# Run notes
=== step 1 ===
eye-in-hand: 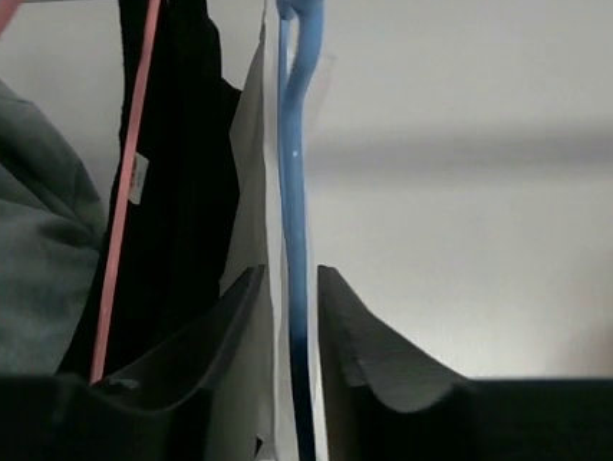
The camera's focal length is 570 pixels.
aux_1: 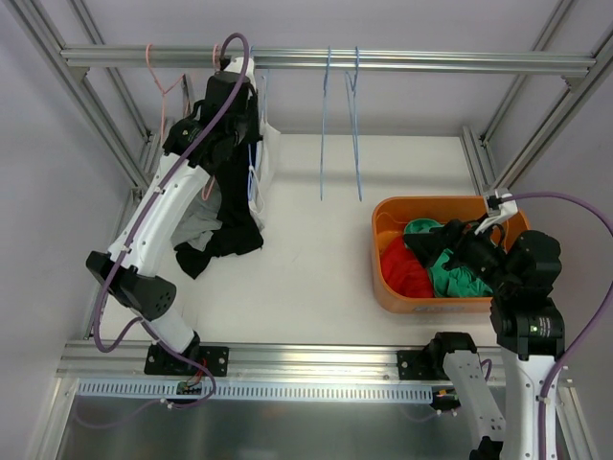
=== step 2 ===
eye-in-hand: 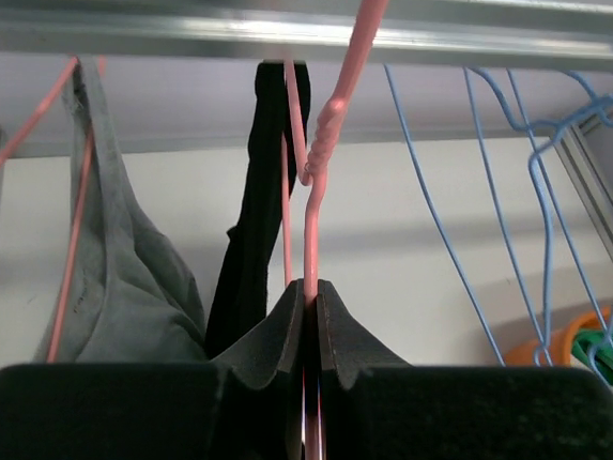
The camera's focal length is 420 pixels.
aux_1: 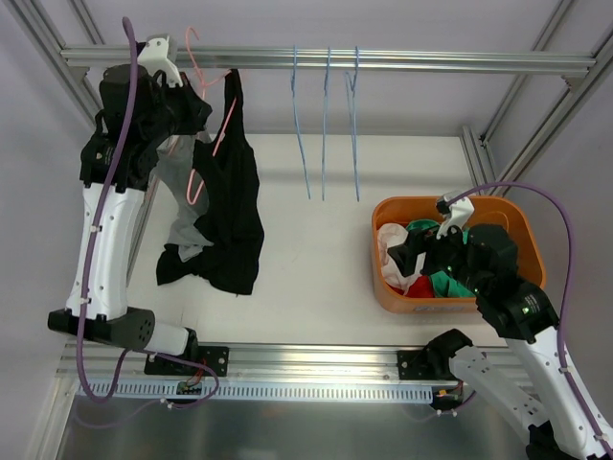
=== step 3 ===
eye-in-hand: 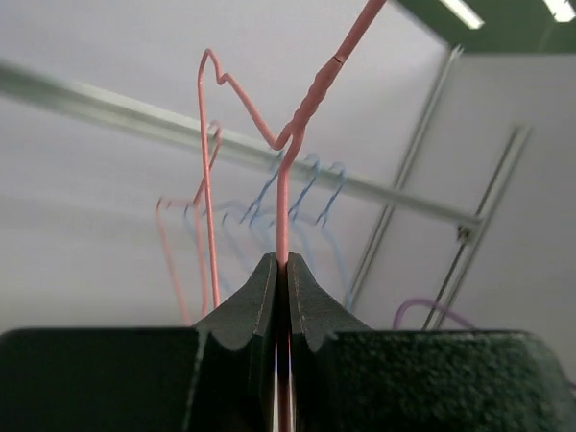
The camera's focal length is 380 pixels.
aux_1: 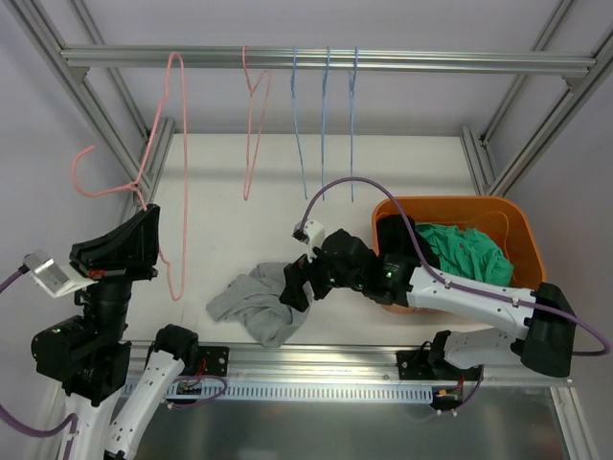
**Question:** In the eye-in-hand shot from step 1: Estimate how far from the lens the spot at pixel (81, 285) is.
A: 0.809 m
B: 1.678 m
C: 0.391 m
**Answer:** C

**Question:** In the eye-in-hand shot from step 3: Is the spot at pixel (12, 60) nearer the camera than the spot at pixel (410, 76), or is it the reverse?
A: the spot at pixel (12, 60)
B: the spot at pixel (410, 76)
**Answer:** A

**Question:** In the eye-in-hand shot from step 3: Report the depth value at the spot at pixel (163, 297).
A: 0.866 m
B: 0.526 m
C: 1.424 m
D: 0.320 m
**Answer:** A

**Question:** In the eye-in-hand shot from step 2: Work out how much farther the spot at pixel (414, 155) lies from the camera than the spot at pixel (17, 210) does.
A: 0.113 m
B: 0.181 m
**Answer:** B

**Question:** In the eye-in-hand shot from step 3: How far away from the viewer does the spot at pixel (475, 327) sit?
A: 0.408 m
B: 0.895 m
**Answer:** B

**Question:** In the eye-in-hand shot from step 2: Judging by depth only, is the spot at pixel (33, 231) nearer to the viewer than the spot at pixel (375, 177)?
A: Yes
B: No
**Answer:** A

